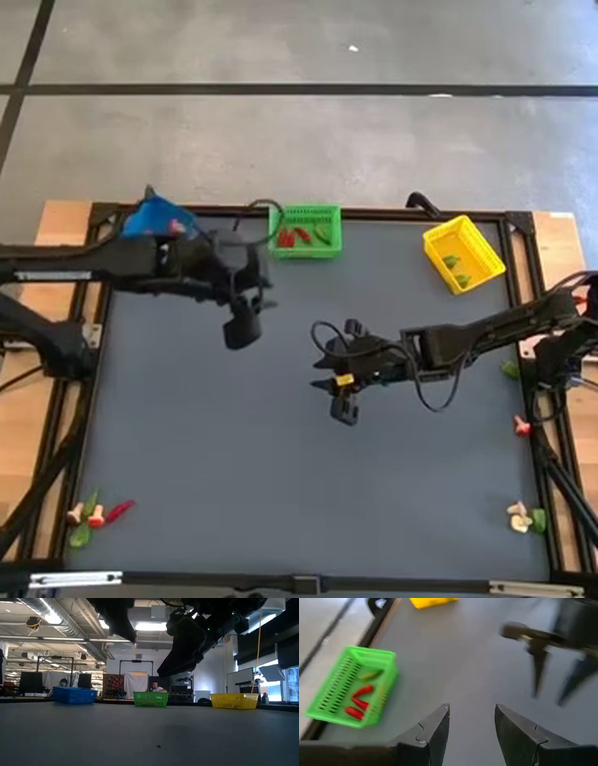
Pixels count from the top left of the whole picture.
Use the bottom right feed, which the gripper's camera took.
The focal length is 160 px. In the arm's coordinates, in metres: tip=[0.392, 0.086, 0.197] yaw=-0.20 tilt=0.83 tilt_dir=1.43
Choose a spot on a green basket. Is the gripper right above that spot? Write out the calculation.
Green basket: at (351, 686)
Where the gripper would land: (471, 745)
Error right in the picture ≈ -0.263 m
Error up in the picture ≈ 0.123 m
Picture right, in the arm's axes = (cos(yaw), sin(yaw)) = (cos(-0.20), sin(-0.20)) = (0.980, -0.199)
Picture up, in the arm's axes = (-sin(yaw), cos(yaw)) = (0.199, 0.980)
Move = error right × picture right + error up × picture up = -0.263 × (0.980, -0.199) + 0.123 × (0.199, 0.980) = (-0.233, 0.173) m
Goal = tip + move = (0.392, 0.086) + (-0.233, 0.173) = (0.159, 0.259) m
Length of the move = √((-0.233)² + 0.173²) = 0.290 m
Lined up (within 0.02 m)? 0.290 ≥ 0.02, so no
